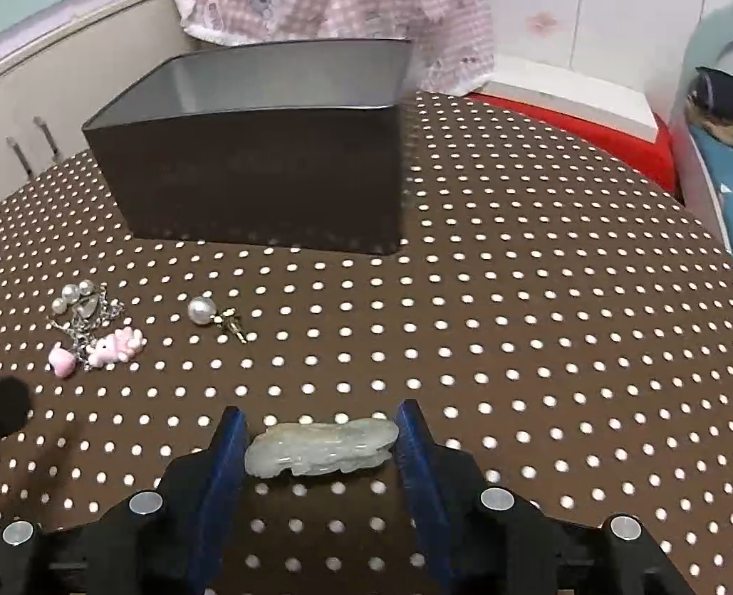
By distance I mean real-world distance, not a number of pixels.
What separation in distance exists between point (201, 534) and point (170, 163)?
152mm

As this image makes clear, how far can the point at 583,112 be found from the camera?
1.030 m

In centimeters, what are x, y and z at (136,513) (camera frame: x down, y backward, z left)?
(4.0, -6.6, 4.2)

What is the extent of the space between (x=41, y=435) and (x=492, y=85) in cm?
126.8

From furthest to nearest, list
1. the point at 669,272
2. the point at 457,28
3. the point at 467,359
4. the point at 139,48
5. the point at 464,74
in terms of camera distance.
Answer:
the point at 464,74 → the point at 457,28 → the point at 139,48 → the point at 669,272 → the point at 467,359

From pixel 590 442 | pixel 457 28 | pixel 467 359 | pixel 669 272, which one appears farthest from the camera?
pixel 457 28

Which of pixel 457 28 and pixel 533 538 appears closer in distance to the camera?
pixel 533 538

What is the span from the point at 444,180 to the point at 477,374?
0.117 meters

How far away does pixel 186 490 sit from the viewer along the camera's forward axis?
77mm

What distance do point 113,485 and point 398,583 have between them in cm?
9.8

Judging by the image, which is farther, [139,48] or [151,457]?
[139,48]

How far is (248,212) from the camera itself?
0.183m

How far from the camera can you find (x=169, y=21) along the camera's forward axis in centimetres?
79.7

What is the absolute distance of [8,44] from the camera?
1.800 feet

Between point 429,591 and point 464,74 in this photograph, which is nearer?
point 429,591

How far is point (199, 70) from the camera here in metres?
0.192

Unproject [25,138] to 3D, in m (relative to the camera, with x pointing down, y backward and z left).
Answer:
(-0.309, -0.598, 0.623)

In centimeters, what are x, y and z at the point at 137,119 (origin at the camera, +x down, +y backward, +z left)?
(-7.4, -15.2, 9.2)

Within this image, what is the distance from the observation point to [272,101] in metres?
0.146

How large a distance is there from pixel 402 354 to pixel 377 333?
0.013 meters

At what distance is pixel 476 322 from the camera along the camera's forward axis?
0.165 meters

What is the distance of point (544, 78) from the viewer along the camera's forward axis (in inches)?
44.44

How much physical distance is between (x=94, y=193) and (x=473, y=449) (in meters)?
0.268
